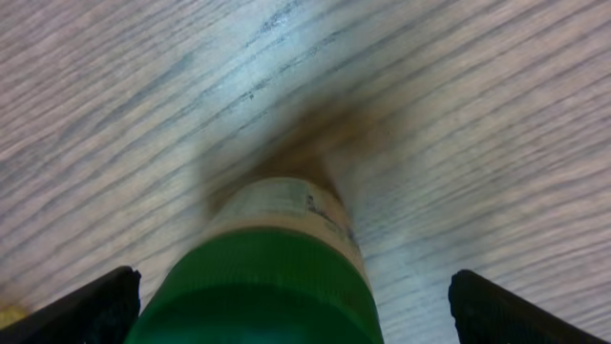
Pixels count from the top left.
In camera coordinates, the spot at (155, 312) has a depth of 0.064 m.
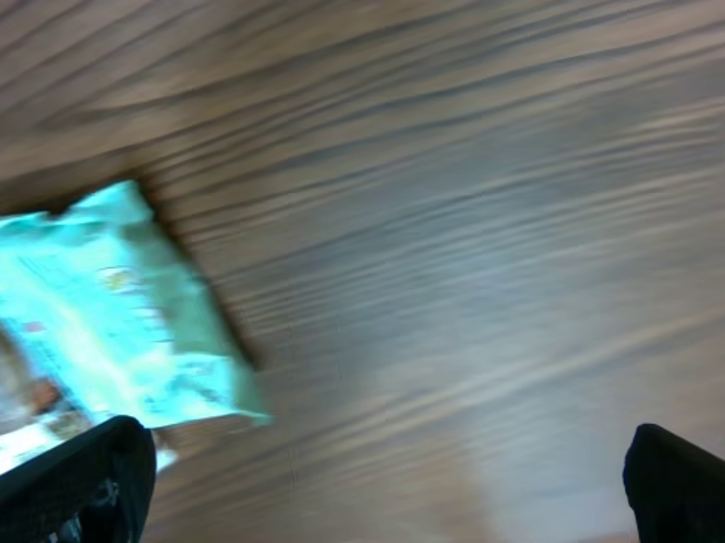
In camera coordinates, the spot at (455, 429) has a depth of 0.246 m.
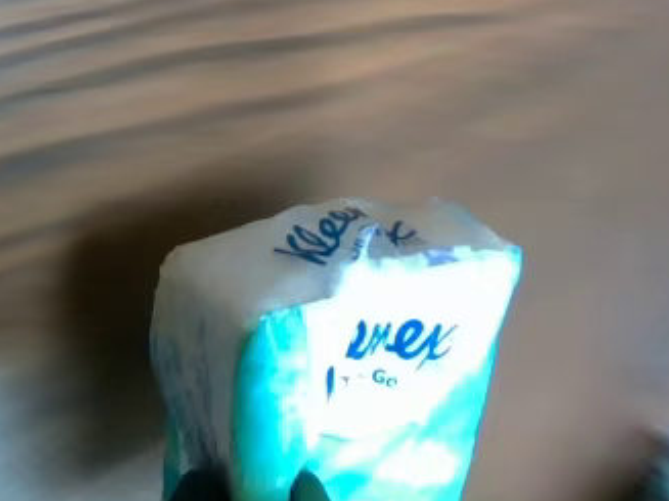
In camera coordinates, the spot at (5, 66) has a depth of 0.075 m.
